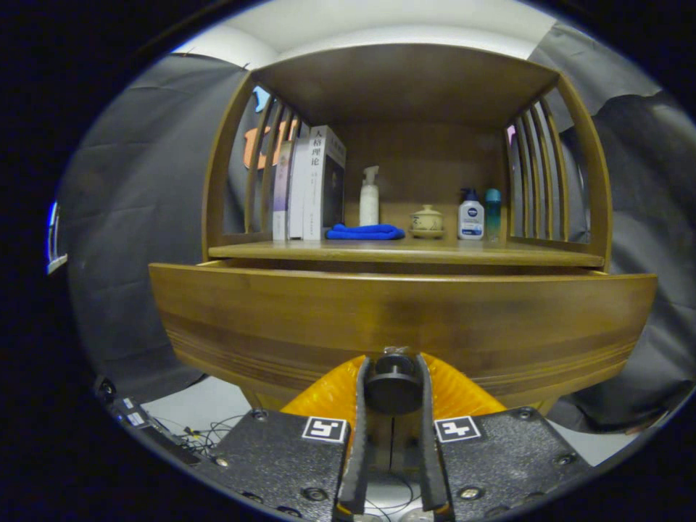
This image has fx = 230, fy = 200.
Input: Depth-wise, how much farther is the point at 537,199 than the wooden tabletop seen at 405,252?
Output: Just about 4.2 inches.
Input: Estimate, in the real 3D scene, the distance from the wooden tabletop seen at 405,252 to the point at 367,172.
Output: My estimate is 15.7 inches.
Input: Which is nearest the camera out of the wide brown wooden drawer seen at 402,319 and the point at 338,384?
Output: Pretty sure it's the point at 338,384.
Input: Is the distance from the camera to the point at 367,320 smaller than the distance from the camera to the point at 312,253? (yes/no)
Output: Yes
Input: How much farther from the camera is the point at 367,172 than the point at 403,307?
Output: 15.9 inches farther.
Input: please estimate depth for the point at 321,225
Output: I'd estimate 17.5 inches.
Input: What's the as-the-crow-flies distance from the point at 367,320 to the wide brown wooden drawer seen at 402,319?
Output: Straight line: 0.8 inches.
